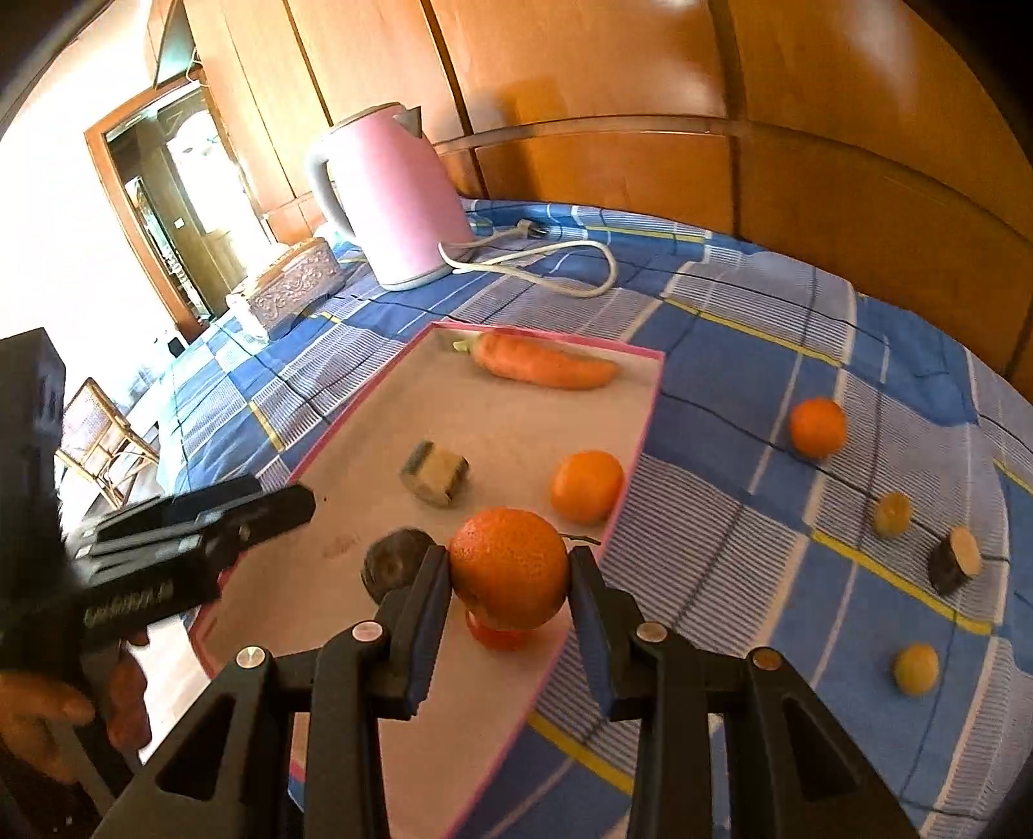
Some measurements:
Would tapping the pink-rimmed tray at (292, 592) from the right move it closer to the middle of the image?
No.
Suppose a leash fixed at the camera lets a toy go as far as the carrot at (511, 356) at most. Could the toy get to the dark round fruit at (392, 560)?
Yes.
